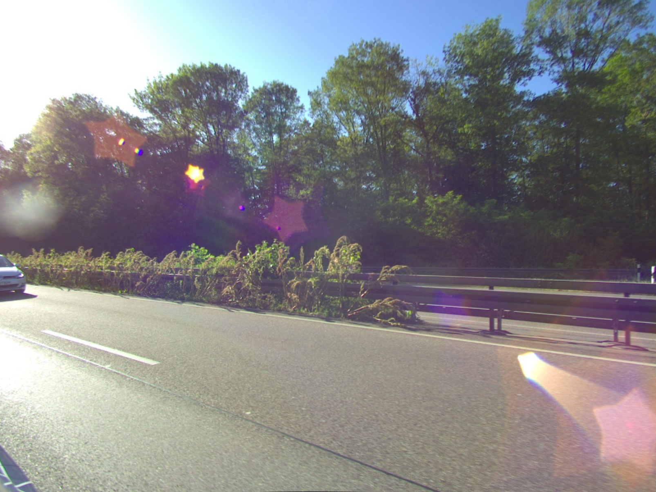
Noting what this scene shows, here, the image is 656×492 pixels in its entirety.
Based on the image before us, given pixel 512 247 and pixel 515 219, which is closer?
pixel 512 247

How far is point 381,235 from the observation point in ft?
122

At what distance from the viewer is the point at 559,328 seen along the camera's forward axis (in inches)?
401

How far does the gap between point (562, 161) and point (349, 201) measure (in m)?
20.2

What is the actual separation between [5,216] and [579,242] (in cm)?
7508

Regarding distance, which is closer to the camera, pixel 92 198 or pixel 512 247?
pixel 512 247

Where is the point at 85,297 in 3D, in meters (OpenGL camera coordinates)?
(-8.26, -1.69, -13.68)

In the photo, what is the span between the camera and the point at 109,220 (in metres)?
52.7

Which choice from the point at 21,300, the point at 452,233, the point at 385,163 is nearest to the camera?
the point at 21,300

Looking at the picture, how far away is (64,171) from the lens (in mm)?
70493

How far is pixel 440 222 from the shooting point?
35000 millimetres

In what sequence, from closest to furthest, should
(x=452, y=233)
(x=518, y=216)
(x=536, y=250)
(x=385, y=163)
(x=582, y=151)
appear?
(x=536, y=250), (x=452, y=233), (x=518, y=216), (x=582, y=151), (x=385, y=163)

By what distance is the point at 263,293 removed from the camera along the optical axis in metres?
12.2

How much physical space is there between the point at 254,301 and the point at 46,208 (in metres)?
60.6

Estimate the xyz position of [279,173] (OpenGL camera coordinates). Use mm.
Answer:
(-8311, 12074, -69515)

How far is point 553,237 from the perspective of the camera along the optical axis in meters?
32.8

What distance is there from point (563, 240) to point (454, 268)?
26.8 ft

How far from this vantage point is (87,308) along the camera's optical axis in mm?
10756

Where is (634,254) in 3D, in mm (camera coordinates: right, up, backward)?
(25623, -701, -35135)

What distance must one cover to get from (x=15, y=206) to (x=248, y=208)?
37.1 m

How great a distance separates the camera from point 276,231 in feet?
141

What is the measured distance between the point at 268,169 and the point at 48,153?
142 feet

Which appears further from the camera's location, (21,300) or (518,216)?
(518,216)
